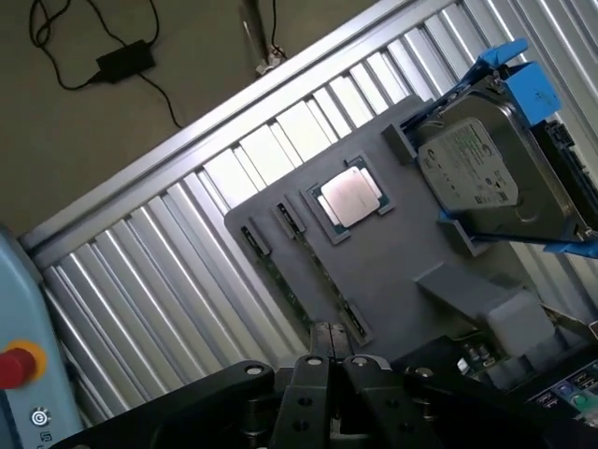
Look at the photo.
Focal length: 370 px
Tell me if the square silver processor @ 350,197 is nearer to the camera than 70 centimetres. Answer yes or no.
Yes.
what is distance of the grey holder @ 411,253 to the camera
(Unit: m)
Approx. 0.329 metres.
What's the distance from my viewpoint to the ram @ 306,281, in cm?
Approx. 33.2 centimetres.
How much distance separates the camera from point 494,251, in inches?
Approx. 12.9 inches.
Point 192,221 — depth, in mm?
Approx. 336 millimetres.
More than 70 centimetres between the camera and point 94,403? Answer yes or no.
No.
